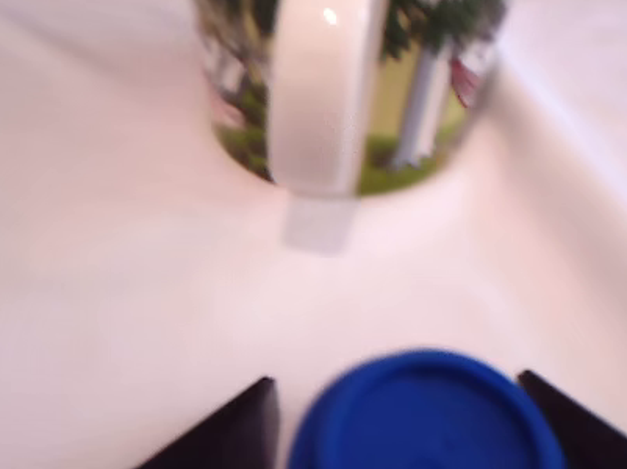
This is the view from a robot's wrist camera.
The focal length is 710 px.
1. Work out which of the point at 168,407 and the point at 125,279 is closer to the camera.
Should be the point at 168,407.
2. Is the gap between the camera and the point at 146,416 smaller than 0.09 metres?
nope
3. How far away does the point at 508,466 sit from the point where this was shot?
The camera is 0.081 metres from the point at 508,466.
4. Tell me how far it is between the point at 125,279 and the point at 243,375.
~0.036 metres
